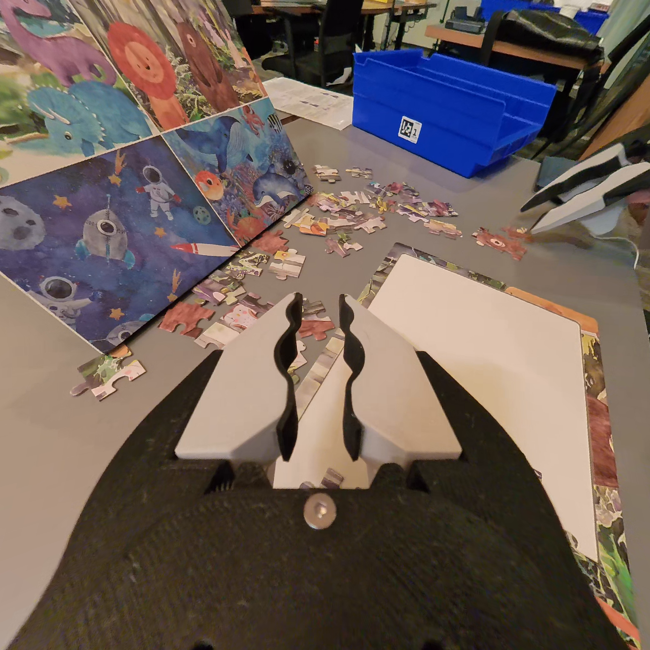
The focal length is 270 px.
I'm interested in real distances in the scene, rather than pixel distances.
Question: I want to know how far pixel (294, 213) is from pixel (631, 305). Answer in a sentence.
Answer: I get 15.4 inches.

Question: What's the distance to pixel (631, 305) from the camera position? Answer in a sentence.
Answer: Its depth is about 11.6 inches.

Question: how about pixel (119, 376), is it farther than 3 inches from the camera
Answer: yep

